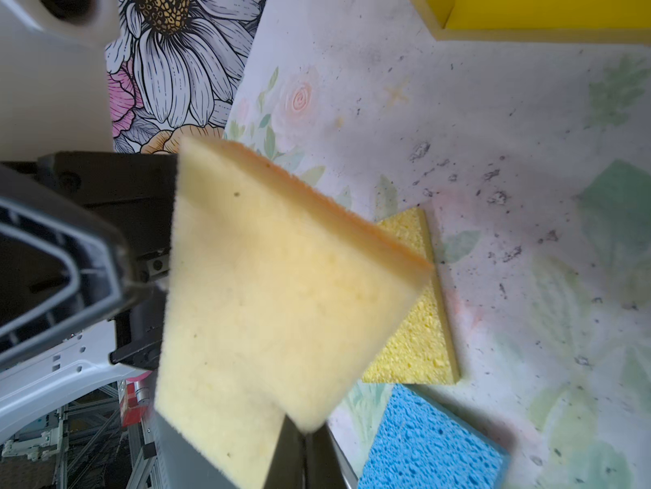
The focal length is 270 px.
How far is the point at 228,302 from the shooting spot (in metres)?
0.081

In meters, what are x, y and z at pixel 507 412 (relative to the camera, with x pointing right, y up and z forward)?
(0.115, -0.100, 0.178)

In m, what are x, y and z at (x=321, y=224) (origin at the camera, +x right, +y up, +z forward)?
(-0.001, 0.004, 0.066)

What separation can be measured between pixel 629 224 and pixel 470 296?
84 mm

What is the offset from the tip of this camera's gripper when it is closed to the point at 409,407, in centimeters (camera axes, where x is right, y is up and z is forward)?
(7.0, -5.9, 11.4)

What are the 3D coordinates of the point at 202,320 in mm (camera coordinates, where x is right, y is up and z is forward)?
(-41, -24, 86)

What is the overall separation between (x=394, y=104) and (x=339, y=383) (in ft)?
0.804

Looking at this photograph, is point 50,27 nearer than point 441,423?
Yes

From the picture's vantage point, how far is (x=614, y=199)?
0.160 meters

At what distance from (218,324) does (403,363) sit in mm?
168

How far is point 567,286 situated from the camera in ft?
0.550

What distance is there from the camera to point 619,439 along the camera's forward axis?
147 millimetres

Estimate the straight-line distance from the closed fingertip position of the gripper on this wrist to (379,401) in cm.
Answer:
17.3

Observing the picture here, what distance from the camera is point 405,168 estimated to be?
0.243m

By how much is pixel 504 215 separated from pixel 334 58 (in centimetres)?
24.0

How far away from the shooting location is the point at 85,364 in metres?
0.251

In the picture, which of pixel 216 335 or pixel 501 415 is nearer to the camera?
pixel 216 335

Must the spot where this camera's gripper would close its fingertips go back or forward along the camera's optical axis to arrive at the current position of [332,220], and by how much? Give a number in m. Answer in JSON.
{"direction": "back", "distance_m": 0.024}

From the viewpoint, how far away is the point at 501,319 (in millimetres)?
186

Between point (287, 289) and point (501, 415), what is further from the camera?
point (501, 415)

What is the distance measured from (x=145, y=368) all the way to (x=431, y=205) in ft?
1.017

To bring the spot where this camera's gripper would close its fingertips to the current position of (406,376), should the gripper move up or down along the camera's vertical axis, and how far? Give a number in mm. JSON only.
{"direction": "down", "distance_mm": 39}

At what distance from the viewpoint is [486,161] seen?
20.3cm

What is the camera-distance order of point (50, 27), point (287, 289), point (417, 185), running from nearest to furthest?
point (287, 289)
point (50, 27)
point (417, 185)

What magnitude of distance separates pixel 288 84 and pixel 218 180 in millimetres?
346

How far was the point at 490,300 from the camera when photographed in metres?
0.191

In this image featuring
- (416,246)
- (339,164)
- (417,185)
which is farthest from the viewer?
(339,164)
